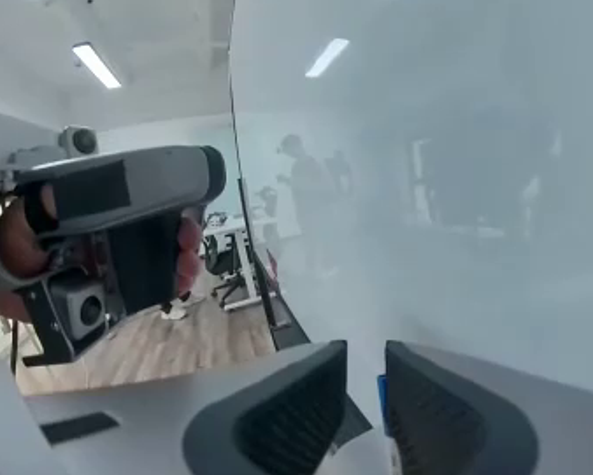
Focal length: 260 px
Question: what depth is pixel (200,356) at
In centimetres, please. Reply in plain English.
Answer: The estimated depth of pixel (200,356) from the camera is 194.3 cm.

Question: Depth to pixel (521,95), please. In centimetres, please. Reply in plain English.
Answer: The camera sees pixel (521,95) at a depth of 5.6 cm.

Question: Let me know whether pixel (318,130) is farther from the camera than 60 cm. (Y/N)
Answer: N

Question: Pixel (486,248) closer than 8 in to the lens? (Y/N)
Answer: Y

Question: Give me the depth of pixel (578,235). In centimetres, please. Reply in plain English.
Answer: Along the camera's viewing axis, pixel (578,235) is 5.0 cm out.

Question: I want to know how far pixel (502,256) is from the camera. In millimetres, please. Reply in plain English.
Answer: Pixel (502,256) appears at a camera distance of 82 mm.

